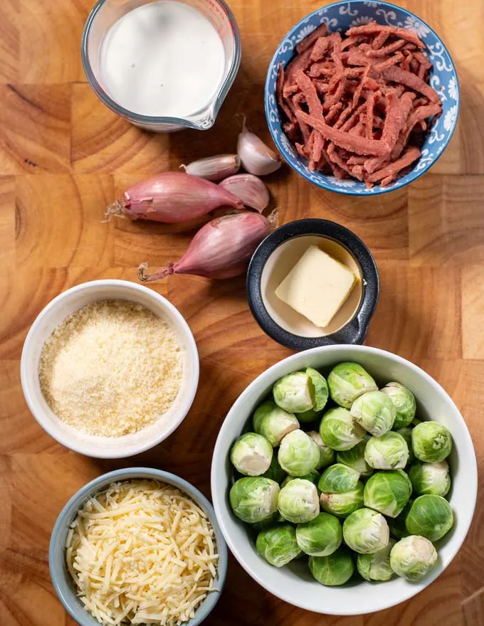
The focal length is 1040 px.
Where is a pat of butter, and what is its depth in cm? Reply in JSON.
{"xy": [317, 286], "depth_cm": 75.1}
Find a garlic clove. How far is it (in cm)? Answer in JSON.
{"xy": [214, 166], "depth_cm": 77.5}
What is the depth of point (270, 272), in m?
0.76
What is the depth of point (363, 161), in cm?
74.2
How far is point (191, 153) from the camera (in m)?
0.79
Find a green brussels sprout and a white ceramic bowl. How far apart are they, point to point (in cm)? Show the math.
Green brussels sprout: at (349, 383), depth ≈ 68.2 cm
White ceramic bowl: at (299, 571), depth ≈ 69.5 cm
Offset in the image plane ≈ 13.0 cm
Depth offset = 69.5 - 68.2 = 1.3 cm
Straight-line distance = √(offset in the image plane² + depth offset²) = √(13.0² + 1.3²) = 13.1 cm
